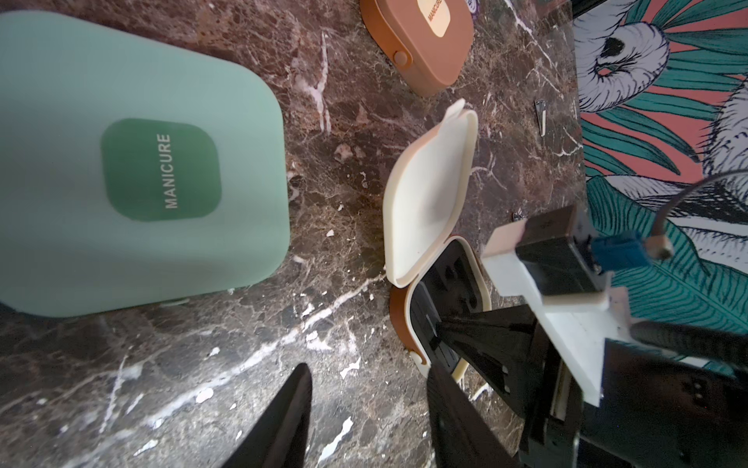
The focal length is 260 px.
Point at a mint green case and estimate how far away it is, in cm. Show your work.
Position in the image: (144, 195)
Opposite edges: (144, 38), (144, 303)
Span in the image = 303 − 38 = 265 px
Actual span ≈ 10.4 cm
Depth = focal length × actual span ÷ span in the image = 260 × 10.4 ÷ 265 = 10.2 cm
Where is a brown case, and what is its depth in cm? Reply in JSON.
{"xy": [406, 25], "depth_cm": 21.0}
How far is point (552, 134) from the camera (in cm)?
46.4
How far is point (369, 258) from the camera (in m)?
0.209
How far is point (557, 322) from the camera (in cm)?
13.4
